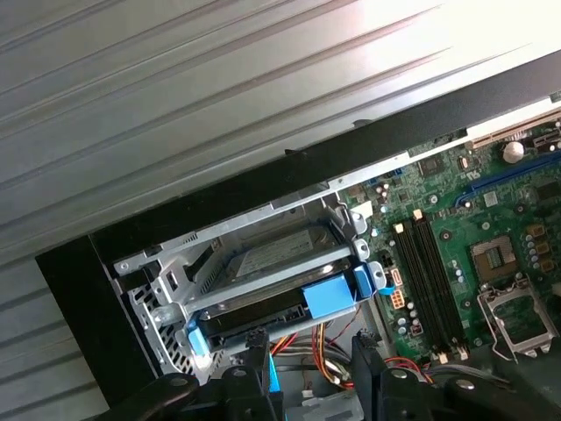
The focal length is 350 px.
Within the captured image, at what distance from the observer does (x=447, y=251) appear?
1.122ft

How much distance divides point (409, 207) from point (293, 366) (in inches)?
8.10

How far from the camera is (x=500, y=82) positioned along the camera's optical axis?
170 millimetres

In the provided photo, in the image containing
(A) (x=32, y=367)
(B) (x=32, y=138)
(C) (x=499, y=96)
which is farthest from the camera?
(A) (x=32, y=367)

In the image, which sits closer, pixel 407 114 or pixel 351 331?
pixel 407 114

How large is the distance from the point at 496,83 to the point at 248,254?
0.226 meters

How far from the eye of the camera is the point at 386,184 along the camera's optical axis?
1.061 feet

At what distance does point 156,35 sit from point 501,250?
39.7 centimetres

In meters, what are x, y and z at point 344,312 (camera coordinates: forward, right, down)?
(0.215, 0.039, 0.061)

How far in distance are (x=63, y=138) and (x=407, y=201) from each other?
35.0cm

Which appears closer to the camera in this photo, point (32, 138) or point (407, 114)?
point (407, 114)

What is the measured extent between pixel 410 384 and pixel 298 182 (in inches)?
4.22

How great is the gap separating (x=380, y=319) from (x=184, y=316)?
231mm

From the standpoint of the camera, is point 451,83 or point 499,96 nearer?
point 499,96

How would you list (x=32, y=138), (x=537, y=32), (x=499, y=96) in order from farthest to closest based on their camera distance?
(x=32, y=138) > (x=537, y=32) > (x=499, y=96)

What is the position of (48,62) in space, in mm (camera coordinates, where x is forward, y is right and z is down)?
(338, -229, -150)

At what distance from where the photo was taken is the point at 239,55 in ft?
1.097

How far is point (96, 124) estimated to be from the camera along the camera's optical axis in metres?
0.347

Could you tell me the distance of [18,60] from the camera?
1.109 ft

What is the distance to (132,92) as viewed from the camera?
1.120ft

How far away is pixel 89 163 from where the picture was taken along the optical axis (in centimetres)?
35.4

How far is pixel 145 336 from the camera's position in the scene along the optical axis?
19.9 centimetres

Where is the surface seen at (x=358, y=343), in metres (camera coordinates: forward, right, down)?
(0.138, 0.031, 0.051)
